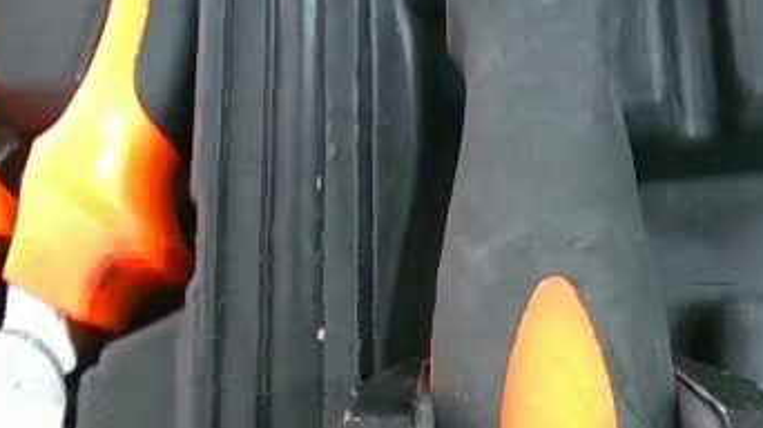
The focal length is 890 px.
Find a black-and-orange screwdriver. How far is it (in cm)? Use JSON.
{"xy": [552, 384], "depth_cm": 7.5}
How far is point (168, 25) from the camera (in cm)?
11.2
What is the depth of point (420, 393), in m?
0.080
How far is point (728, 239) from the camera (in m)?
0.112
